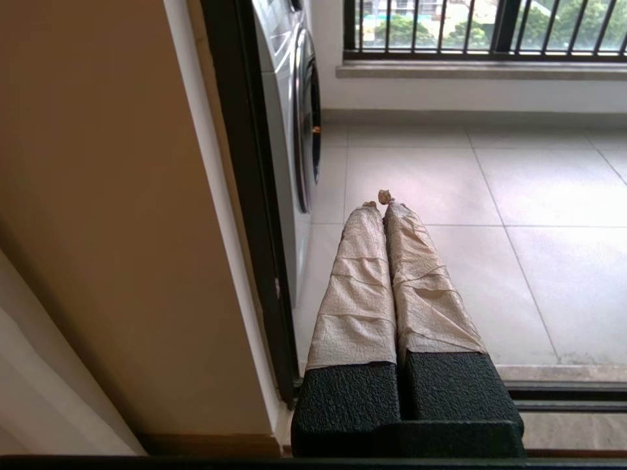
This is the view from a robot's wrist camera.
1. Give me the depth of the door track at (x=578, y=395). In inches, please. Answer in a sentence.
Along the camera's viewing axis, the door track at (x=578, y=395) is 38.6 in out.
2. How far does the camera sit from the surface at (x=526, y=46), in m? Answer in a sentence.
The surface at (x=526, y=46) is at a depth of 1.843 m.
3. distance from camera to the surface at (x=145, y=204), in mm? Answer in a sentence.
Seen from the camera, the surface at (x=145, y=204) lies at a depth of 488 mm.
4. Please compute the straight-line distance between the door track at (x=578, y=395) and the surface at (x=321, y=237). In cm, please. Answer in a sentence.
Taking depth into account, the door track at (x=578, y=395) and the surface at (x=321, y=237) are 89.1 cm apart.
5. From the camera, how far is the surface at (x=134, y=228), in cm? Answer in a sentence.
The distance between the lens and the surface at (x=134, y=228) is 50.6 cm.
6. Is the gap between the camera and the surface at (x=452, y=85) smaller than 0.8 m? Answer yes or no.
no
